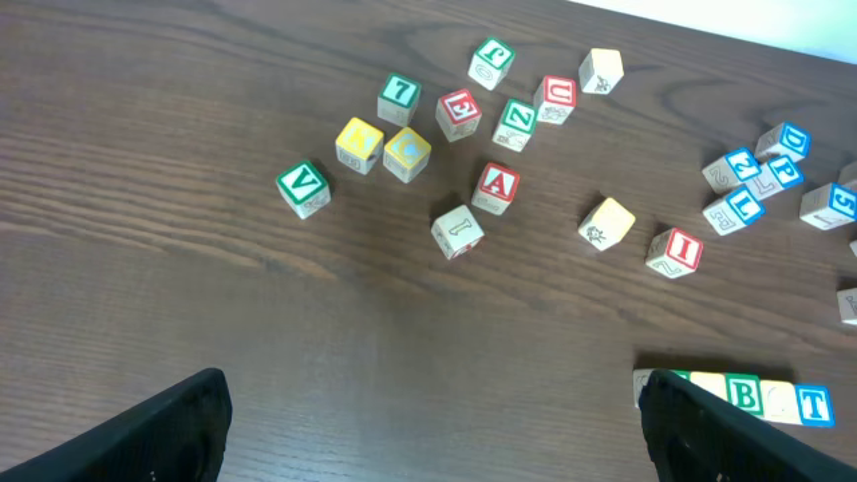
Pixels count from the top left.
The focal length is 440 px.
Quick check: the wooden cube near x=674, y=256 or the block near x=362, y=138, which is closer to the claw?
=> the block
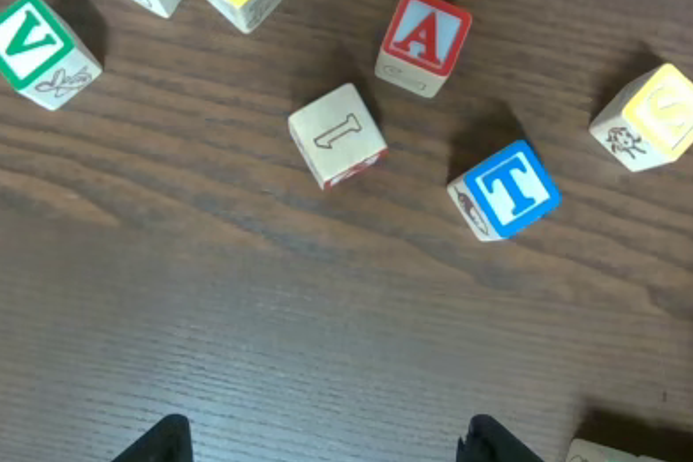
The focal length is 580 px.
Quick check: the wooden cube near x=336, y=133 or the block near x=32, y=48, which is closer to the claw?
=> the wooden cube
